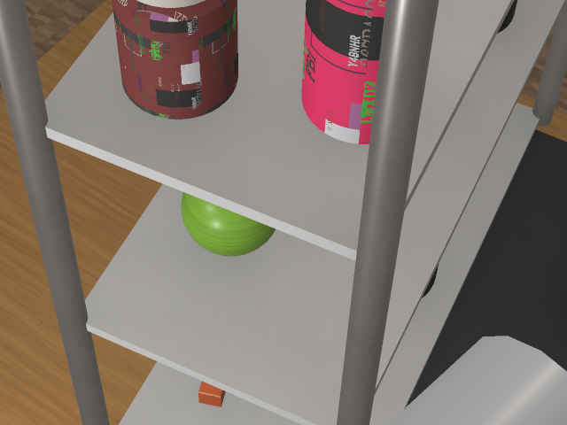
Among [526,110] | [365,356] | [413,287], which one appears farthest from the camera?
[526,110]

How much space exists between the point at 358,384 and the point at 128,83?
217mm

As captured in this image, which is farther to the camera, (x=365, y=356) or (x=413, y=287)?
(x=413, y=287)

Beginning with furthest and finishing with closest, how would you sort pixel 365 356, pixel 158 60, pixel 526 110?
1. pixel 526 110
2. pixel 365 356
3. pixel 158 60

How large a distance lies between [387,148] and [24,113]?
0.22m

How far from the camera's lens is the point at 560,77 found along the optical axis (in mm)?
1207

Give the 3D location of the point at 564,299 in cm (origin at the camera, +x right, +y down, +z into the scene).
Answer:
(25.1, 7.8, 114.4)

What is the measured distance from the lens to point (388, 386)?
3.547 feet

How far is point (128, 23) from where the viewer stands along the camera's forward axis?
2.128 feet

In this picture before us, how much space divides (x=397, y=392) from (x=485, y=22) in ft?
1.38

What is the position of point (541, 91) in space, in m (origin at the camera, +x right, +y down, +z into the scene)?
(0.247, -0.116, 1.229)

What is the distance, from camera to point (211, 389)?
3.461 feet

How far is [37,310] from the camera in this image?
1.13 metres

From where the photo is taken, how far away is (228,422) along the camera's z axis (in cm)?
105.9

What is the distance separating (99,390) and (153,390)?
131 millimetres

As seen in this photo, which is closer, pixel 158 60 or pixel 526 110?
pixel 158 60

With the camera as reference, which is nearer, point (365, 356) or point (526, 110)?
point (365, 356)

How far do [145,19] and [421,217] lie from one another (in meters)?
0.35

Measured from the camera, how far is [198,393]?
107.4 cm

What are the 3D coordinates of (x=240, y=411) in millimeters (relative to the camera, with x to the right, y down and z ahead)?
(-36, 165, 1065)

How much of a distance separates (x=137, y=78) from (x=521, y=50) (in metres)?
0.44

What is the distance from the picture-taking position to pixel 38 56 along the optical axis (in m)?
2.23

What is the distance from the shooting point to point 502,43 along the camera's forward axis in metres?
1.03
